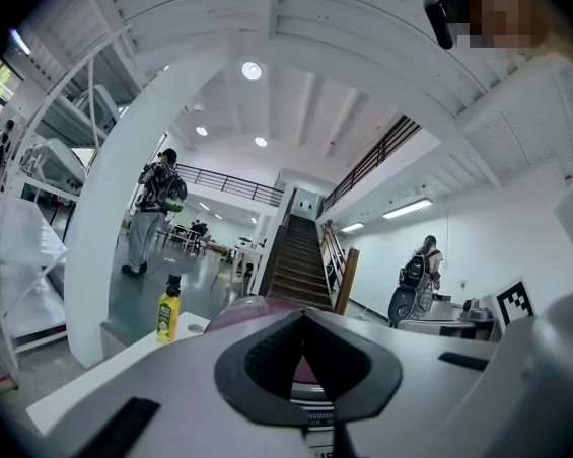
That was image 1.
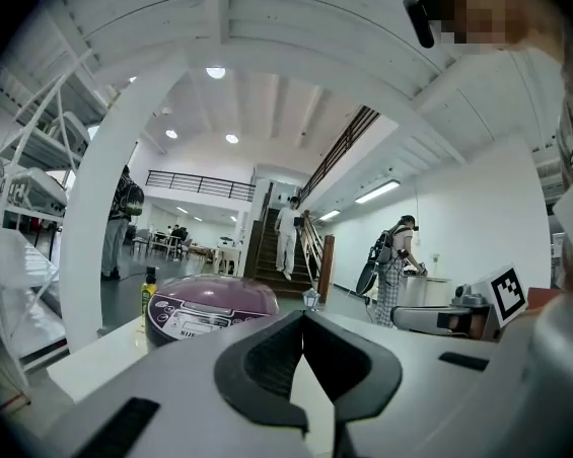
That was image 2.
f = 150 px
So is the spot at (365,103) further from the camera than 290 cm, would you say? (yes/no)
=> No
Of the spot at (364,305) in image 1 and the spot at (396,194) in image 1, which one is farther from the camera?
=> The spot at (364,305) in image 1 is more distant.
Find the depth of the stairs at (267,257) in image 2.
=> 361 cm or so.
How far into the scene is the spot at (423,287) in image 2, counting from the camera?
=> That's 169 cm.
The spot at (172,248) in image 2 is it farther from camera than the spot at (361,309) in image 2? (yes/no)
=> Yes
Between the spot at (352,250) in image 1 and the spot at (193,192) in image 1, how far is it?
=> About 716 cm apart.
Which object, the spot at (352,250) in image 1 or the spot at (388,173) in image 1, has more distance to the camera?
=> The spot at (352,250) in image 1 sits farther back.
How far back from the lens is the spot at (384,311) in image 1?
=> Close to 274 cm.
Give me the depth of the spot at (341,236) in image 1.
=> It's about 552 cm away.
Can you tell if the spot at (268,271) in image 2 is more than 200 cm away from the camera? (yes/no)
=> Yes
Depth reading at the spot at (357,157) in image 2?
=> About 221 cm.
